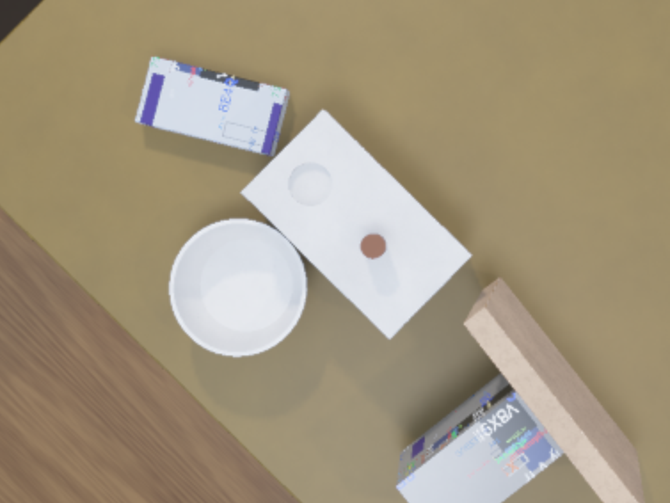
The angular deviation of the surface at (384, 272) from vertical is 90 degrees.
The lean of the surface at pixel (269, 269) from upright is 90 degrees.
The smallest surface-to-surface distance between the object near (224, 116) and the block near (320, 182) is 0.5 inches.
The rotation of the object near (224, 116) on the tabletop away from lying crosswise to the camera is 14 degrees.
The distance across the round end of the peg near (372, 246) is 0.6 inches.
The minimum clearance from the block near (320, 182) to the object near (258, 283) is 0.2 inches.
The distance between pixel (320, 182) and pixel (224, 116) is 4.0 inches.
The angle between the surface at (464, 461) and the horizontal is 0 degrees.
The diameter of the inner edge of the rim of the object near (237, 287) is 3.5 inches.
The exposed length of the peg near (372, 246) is 0.8 inches.
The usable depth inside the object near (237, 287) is 1.2 inches.
